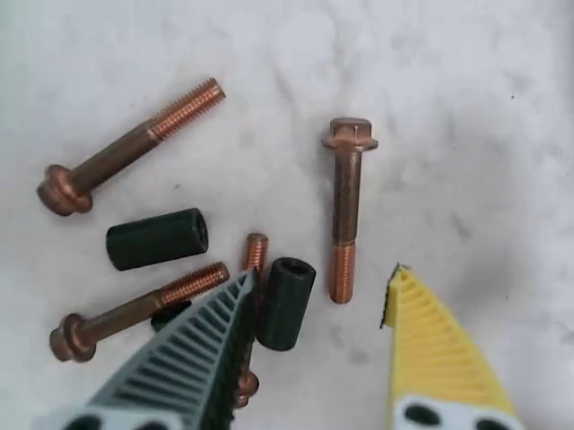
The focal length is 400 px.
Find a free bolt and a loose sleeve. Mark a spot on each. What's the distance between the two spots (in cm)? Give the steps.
Free bolt: at (345, 210), depth ≈ 16.3 cm
Loose sleeve: at (285, 304), depth ≈ 16.7 cm
Difference across the image ≈ 4.6 cm
Depth difference = 16.7 - 16.3 = 0.4 cm
Distance = √(difference across the image² + depth difference²) = √(4.6² + 0.4²) = 4.6 cm
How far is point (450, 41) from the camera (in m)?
0.155
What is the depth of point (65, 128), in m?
0.164
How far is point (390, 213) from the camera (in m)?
0.172
